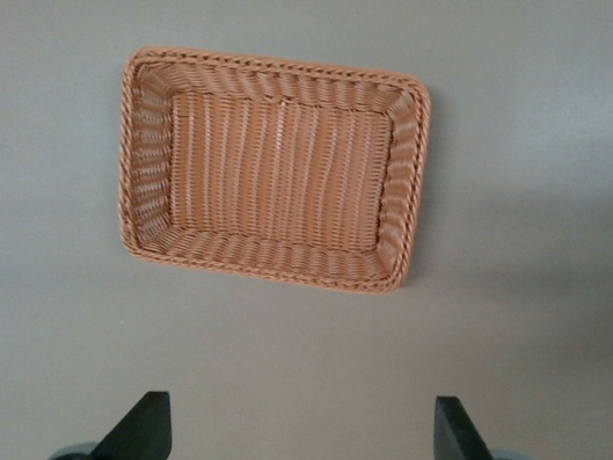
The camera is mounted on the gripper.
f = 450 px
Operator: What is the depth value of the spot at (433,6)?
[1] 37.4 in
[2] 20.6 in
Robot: [2] 20.6 in
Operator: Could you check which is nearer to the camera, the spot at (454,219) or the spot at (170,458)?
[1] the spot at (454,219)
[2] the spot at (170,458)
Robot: [1] the spot at (454,219)
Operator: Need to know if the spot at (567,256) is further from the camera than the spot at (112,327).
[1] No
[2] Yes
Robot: [1] No
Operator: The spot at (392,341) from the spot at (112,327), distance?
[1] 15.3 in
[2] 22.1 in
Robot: [1] 15.3 in
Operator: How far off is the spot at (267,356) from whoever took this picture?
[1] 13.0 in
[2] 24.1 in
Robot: [2] 24.1 in
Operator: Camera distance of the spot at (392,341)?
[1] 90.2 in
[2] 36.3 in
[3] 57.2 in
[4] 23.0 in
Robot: [4] 23.0 in
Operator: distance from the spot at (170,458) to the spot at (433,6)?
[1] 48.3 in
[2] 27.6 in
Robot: [2] 27.6 in
